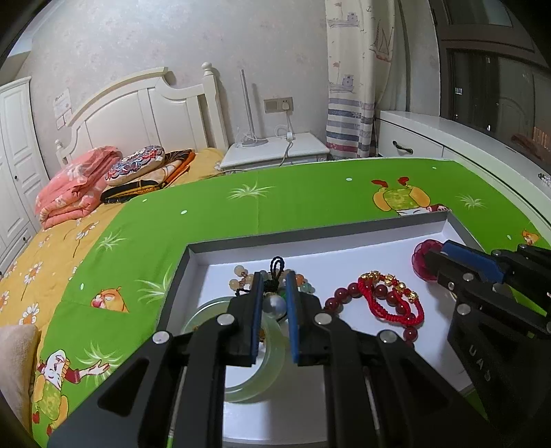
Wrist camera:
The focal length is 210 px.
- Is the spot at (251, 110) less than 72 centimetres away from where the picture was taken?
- No
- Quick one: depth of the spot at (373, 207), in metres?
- Approx. 0.261 metres
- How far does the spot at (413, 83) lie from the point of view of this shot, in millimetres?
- Approx. 639 millimetres
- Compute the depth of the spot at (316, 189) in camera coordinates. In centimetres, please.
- Approx. 31.8 centimetres
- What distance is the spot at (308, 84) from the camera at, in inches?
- Approx. 42.1 inches
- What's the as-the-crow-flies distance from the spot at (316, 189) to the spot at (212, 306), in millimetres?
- Approx. 237 millimetres
